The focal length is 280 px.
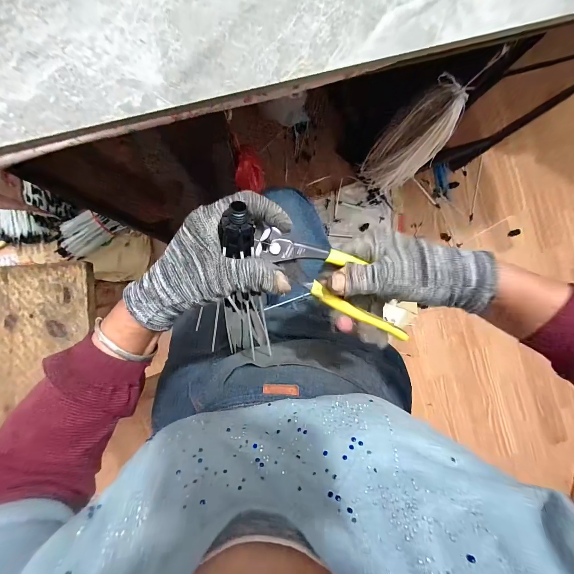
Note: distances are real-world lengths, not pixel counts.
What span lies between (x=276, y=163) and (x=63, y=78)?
34.54 inches

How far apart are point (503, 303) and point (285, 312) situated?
30.4cm

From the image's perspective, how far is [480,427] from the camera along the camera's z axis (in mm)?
1116

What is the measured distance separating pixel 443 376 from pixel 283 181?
1.027 meters

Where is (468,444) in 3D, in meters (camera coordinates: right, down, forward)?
(0.732, 0.637, 1.111)

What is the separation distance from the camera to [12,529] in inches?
6.99

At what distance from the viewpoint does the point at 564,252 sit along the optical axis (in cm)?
118.6

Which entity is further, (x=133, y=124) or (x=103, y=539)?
(x=133, y=124)

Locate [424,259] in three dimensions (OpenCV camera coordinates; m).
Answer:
(0.108, -0.021, 0.216)

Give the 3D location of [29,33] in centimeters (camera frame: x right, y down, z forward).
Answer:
(-26.5, -26.1, 28.2)

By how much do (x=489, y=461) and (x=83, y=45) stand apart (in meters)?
1.641

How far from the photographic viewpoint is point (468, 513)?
0.490ft

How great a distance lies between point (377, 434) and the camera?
0.197 meters

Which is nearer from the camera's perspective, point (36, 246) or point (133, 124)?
point (133, 124)

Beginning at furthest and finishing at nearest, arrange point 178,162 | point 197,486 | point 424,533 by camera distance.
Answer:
point 178,162
point 197,486
point 424,533

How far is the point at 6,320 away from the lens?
538 millimetres

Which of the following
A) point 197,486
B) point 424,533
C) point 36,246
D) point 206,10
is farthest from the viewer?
point 36,246

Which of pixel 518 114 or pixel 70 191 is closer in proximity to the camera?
pixel 70 191

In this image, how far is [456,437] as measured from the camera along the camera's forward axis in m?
1.118

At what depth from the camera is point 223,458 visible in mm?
201

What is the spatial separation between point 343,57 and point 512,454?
1.500 meters

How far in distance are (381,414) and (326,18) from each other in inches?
16.00

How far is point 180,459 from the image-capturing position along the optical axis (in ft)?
0.653
